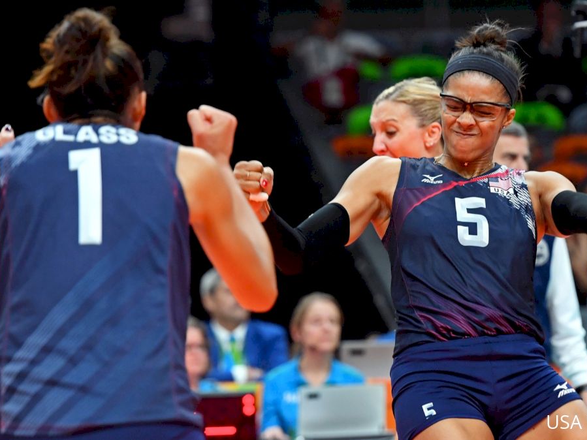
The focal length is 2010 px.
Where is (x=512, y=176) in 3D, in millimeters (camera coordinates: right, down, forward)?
(818, -162, 7508)

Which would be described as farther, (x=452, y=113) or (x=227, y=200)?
(x=452, y=113)

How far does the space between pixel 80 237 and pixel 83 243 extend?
2 cm

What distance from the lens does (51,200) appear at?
5.02m

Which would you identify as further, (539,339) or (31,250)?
(539,339)

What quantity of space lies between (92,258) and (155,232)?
18cm

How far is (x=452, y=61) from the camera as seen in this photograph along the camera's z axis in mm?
7600

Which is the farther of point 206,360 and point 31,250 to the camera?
point 206,360

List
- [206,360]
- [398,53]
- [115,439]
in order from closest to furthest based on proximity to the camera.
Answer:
[115,439], [206,360], [398,53]

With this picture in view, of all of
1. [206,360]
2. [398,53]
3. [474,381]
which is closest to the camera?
[474,381]

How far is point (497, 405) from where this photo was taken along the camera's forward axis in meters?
6.68

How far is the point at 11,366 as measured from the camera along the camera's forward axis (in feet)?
16.2

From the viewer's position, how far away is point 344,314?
22542mm

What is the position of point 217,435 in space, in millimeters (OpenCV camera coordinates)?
(-480, 1355, 12623)

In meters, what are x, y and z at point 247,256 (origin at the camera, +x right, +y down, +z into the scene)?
(-0.12, 0.10, 5.30)

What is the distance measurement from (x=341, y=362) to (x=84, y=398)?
11.3m

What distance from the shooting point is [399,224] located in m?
7.23

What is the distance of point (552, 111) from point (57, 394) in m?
21.6

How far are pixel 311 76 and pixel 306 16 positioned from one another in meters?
2.23

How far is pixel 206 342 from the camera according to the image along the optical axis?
14.8 m

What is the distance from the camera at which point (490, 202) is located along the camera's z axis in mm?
7200

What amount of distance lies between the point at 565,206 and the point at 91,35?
2492 mm

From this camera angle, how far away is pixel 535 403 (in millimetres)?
6703
